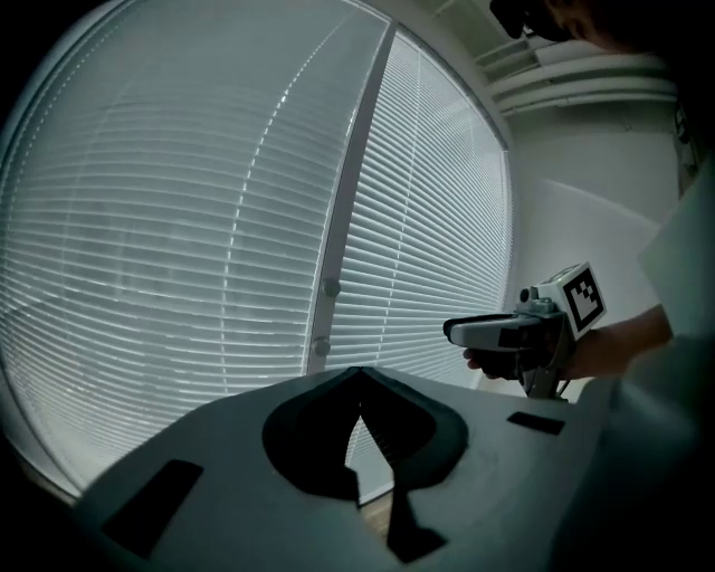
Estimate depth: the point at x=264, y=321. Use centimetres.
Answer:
The range from the camera to the point at x=264, y=321 is 27.5 cm.
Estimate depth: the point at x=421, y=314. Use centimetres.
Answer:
The range from the camera to the point at x=421, y=314 is 50.0 cm.
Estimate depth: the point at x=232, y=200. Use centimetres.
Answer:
The range from the camera to the point at x=232, y=200 is 22.1 cm.
